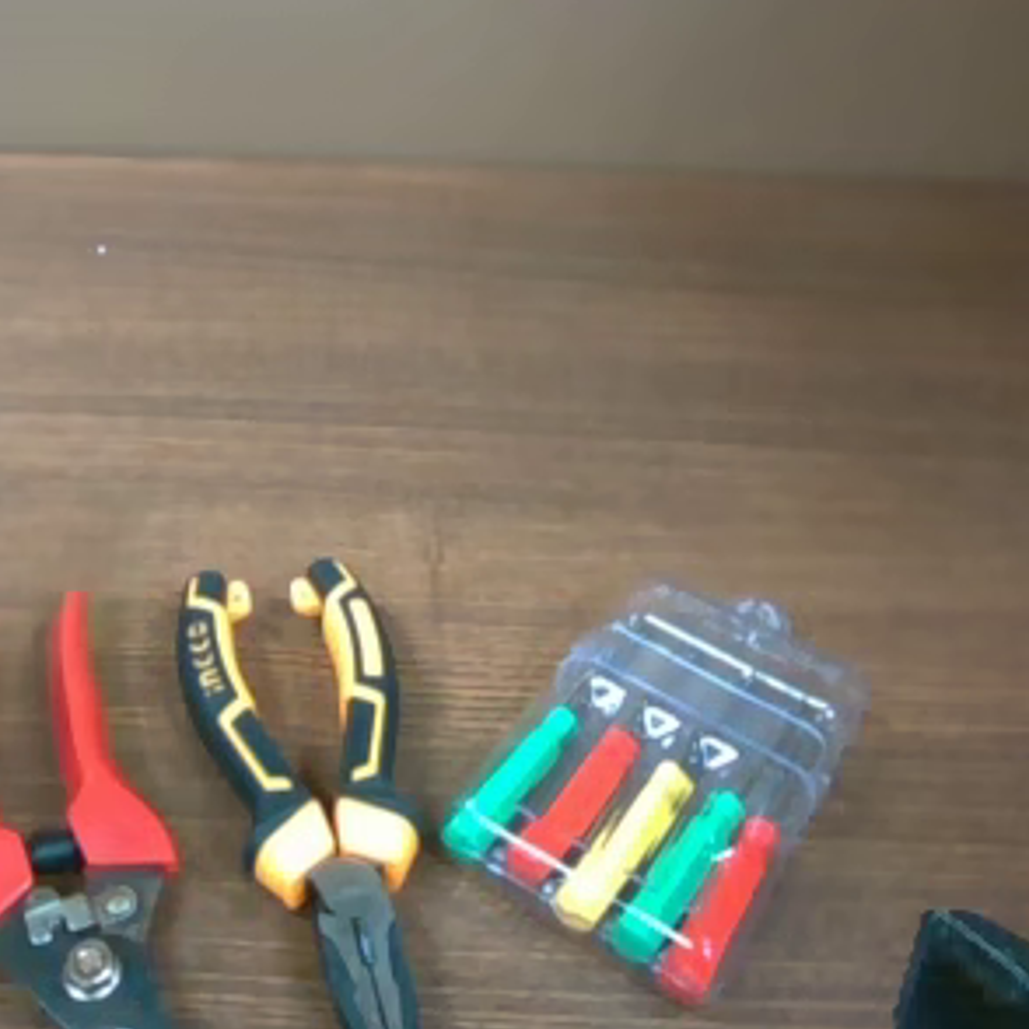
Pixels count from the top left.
1. What does the screwdriver case at (635, 810) measure across in mm?
The real width of the screwdriver case at (635, 810) is roughly 73 mm.
2. Determine the distance from the screwdriver case at (635, 810) to the orange-and-black pliers at (61, 936). Report lengths in mm.
The straight-line distance between the screwdriver case at (635, 810) and the orange-and-black pliers at (61, 936) is 138 mm.
